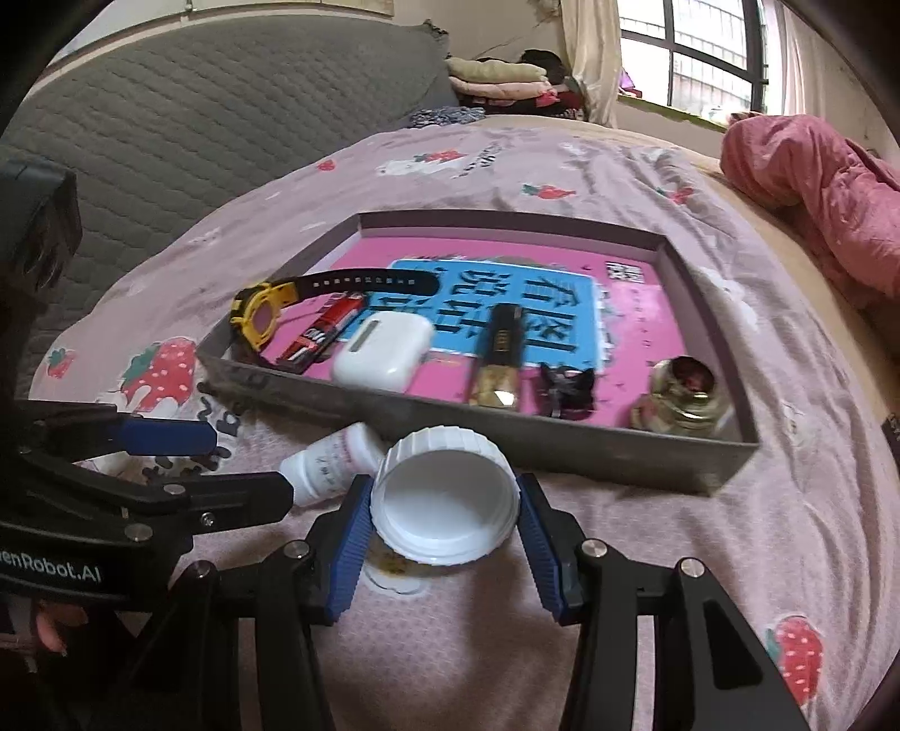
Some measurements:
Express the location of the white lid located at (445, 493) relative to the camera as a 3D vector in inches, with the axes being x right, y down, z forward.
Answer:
(0.0, 1.2, 4.2)
